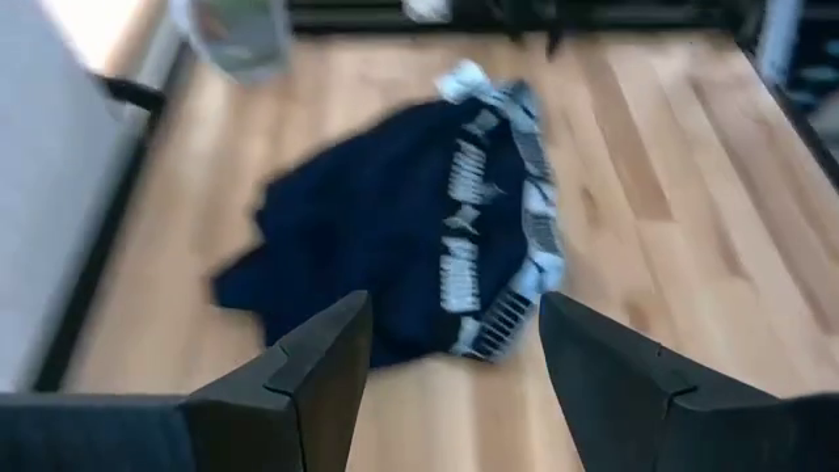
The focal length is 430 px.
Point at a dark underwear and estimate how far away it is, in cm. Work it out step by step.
Position in the image: (392, 249)
Edges: (267, 344), (548, 166)
Apparent size = √((548 - 267)² + (344 - 166)²) = 333 px
Real size ≈ 31.3 cm
Depth = focal length × real size / apparent size = 430 × 31.3 / 333 = 40.4 cm
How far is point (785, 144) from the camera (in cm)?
47.1
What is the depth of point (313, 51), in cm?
54.6
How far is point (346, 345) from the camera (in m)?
0.081
